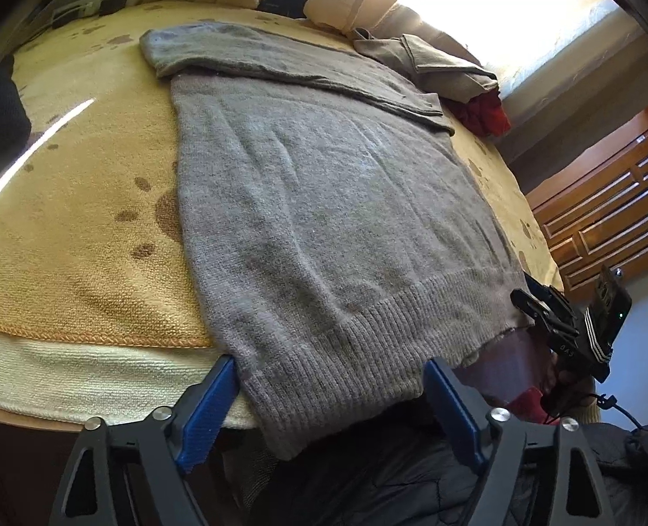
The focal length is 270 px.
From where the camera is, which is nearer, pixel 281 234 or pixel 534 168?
pixel 281 234

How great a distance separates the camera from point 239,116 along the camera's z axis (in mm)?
178

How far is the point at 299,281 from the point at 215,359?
0.058 m

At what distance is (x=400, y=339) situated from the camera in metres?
0.151

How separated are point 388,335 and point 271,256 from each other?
80mm

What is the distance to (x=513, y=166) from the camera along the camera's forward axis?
33.40 inches

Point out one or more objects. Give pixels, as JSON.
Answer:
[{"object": "paw-print blanket", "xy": [78, 222]}]

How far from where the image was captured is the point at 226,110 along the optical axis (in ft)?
0.577

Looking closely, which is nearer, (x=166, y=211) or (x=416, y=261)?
(x=166, y=211)

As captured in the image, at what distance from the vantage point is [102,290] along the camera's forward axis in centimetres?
9.4

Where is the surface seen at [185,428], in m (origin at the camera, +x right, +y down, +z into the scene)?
(-0.041, 0.047, 0.061)

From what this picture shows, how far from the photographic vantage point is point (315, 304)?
13.8 centimetres

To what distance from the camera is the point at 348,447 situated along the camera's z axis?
193 millimetres

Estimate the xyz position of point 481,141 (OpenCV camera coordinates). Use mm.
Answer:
(372, -299, 518)

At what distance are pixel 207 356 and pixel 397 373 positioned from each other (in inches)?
4.02

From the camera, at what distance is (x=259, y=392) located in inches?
4.25

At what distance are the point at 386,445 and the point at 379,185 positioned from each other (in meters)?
0.218
